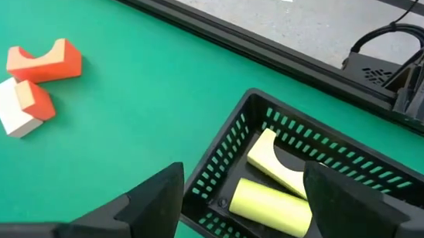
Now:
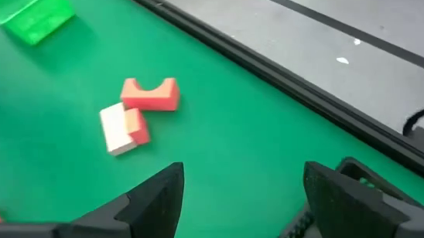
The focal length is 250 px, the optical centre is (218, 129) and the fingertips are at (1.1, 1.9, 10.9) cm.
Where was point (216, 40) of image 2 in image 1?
out of view
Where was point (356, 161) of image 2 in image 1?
[260, 91]
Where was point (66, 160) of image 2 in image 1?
out of view
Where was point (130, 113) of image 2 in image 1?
[20, 87]
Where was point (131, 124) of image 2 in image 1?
[23, 98]
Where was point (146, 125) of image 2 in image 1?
[48, 97]
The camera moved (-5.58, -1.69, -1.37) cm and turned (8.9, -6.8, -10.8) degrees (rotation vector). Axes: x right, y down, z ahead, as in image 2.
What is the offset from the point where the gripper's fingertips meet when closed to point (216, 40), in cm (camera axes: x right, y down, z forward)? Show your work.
Same point in image 1: out of view, so can't triangulate
Depth ≈ 33.9 cm
Right of the camera = (x − centre x) × depth ÷ focal length = (216 − 218) × 33.9 ÷ 250 = -0.3 cm
Down from the camera = (y − centre y) × depth ÷ focal length = (40 − 129) × 33.9 ÷ 250 = -12.1 cm
Offset = (right, down, depth) − fingertips = (-0.3, -12.1, 33.9) − (1.1, 1.9, 10.9) = (-1.4, -14.0, 23.0) cm
Between the fingers? no
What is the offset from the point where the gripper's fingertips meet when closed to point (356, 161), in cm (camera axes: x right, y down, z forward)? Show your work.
Same point in image 1: (260, 91)
Lens distortion: small
Without the rotation = (260, 91) rotated by (-8.9, 6.8, 10.8) degrees = (294, 141)
Shift in x = 294 − 356 = -62 px
Pixels from centre = 294 − 218 = 76 px
Depth = (focal length × move right − pixels from centre × move ahead) ÷ shift = (250 × (-5.58) − 76 × (-1.37)) ÷ (-62) = (-1395 − (-104.12)) ÷ (-62) = -1290.88 ÷ (-62) = 20.8 cm
Right of the camera = (x − centre x) × depth ÷ focal length = (356 − 218) × 20.8 ÷ 250 = 11.5 cm
Down from the camera = (y − centre y) × depth ÷ focal length = (161 − 129) × 20.8 ÷ 250 = 2.7 cm
Offset = (right, down, depth) − fingertips = (11.5, 2.7, 20.8) − (1.1, 1.9, 10.9) = (10.4, 0.8, 9.9) cm
Between the fingers? no
